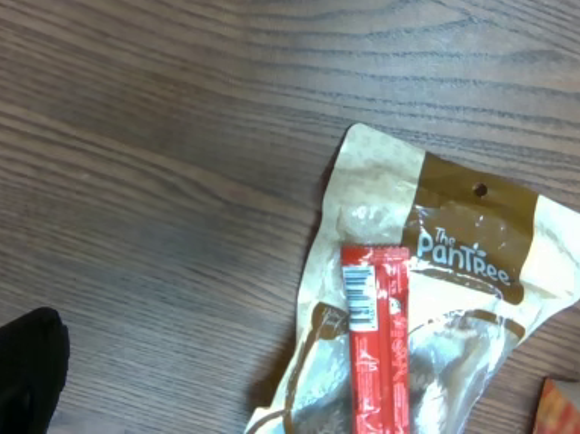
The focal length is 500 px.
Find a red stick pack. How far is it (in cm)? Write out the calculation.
Location: (374, 264)
Opposite edges: (351, 339), (407, 339)
Span in pixels = 407 - 351 = 56 px
True span ≈ 2.8 cm
Depth = focal length · true span / span in pixels = 500 · 2.8 / 56 = 25.0 cm
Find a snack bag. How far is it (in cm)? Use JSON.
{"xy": [495, 242], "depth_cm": 25.7}
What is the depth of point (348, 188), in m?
0.253
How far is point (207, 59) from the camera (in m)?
0.253
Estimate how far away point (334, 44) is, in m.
0.256
